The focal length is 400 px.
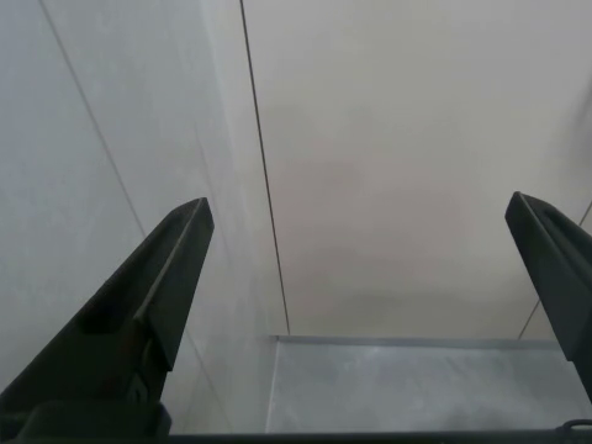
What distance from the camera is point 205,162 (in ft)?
1.104

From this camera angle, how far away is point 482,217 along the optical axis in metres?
0.477

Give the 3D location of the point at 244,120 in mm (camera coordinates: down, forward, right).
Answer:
(-98, 395, -48)

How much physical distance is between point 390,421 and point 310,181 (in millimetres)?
487

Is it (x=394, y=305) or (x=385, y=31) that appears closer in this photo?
(x=385, y=31)

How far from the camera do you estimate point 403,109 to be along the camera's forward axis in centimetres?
37.8

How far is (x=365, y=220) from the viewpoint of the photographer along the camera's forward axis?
1.590 ft

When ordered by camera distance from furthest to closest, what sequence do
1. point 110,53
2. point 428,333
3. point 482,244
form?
point 428,333
point 482,244
point 110,53

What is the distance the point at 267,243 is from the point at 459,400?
0.483 meters

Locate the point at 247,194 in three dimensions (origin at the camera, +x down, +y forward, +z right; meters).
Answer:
(-0.031, 0.463, -0.054)

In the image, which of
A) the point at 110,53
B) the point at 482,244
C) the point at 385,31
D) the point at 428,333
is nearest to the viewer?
the point at 110,53

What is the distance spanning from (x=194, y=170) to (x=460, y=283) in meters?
0.428

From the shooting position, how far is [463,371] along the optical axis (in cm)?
73.9

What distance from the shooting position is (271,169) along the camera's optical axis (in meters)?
0.436

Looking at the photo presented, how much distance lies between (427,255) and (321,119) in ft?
0.828

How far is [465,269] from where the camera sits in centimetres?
54.8

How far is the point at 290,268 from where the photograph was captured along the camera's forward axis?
0.557 m

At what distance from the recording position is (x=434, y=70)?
34.9 centimetres

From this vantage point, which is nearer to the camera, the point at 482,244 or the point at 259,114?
the point at 259,114

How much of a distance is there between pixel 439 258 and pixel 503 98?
0.237 metres

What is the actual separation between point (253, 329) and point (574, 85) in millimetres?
474

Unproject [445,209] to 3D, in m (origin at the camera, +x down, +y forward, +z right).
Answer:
(-0.015, 0.468, 0.180)

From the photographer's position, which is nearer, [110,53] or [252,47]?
[110,53]
